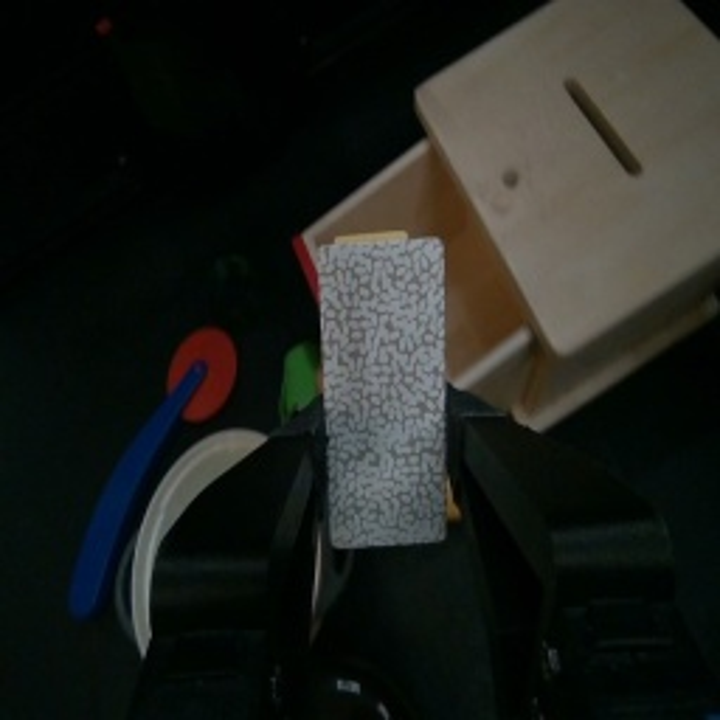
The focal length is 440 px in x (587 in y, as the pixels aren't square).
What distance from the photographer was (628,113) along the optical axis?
23.5 cm

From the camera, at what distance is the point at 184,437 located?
34.0cm

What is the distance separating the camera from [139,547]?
261mm

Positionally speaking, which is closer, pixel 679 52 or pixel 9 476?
pixel 679 52

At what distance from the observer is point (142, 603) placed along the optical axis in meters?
0.255

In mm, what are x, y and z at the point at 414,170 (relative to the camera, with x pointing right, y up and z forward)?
(33, 89, 279)

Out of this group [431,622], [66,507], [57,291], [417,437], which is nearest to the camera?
[417,437]

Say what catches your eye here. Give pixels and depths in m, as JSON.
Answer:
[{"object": "egg sushi", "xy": [375, 381], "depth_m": 0.118}, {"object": "drawer", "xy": [577, 175], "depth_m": 0.228}]

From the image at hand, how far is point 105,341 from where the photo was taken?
379 mm

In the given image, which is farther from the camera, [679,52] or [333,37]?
[333,37]

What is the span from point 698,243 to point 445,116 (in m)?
0.137

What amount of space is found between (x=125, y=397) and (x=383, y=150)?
26.8 centimetres

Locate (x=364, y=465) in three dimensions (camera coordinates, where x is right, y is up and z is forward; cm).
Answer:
(0.1, -2.2, 12.2)

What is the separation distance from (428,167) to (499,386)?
0.381 feet

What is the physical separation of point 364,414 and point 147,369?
0.987 ft

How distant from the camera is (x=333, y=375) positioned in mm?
119

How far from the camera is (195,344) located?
1.169 ft

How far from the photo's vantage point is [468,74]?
0.264 metres
